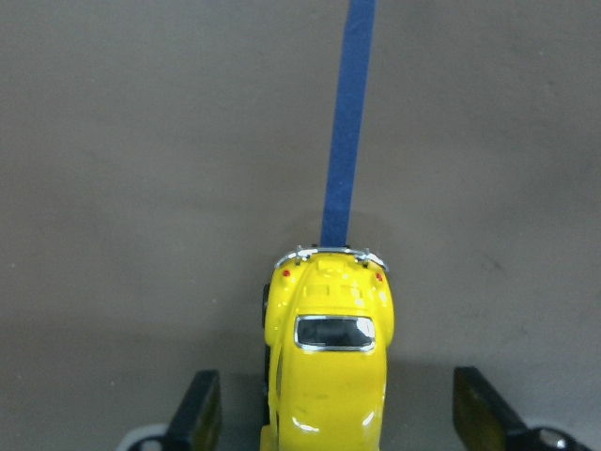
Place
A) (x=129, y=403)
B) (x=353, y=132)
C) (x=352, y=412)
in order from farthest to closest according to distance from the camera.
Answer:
(x=129, y=403) → (x=353, y=132) → (x=352, y=412)

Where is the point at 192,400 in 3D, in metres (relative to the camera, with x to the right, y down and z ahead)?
(-0.033, 0.052, 0.126)

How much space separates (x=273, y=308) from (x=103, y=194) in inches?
3.03

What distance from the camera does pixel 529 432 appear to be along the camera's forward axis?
10.7 cm

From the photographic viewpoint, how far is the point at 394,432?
187 millimetres

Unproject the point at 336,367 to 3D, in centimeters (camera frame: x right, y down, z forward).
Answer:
(1.0, 4.6, 13.8)

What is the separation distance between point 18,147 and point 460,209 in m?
0.166

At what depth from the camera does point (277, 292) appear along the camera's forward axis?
5.91 inches

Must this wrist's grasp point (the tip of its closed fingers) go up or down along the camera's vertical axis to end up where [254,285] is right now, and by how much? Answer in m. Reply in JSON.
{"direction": "up", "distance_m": 0.035}

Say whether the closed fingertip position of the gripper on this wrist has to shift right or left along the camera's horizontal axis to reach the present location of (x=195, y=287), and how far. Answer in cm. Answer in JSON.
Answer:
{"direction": "left", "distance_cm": 5.4}

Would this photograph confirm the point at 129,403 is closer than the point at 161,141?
No

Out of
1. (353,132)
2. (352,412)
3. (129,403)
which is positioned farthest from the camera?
(129,403)

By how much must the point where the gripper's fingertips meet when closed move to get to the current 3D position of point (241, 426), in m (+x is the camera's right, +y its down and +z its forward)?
(-0.038, 0.027, 0.025)

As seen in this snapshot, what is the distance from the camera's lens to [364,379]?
0.458ft

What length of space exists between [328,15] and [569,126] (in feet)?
0.323

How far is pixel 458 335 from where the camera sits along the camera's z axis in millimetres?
179

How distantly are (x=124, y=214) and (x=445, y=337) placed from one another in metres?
0.137

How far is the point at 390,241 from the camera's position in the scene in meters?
0.170

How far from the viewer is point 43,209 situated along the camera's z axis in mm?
162

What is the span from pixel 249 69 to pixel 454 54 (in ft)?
0.242

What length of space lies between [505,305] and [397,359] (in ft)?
0.161

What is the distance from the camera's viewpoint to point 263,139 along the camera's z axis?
160mm

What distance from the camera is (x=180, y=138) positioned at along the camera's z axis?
158 millimetres

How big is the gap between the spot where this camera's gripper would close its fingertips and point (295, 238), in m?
0.057

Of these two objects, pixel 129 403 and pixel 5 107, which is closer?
pixel 5 107

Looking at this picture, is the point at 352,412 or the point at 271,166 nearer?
the point at 352,412

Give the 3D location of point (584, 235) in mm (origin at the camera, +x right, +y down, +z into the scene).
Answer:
(110, 5, 171)
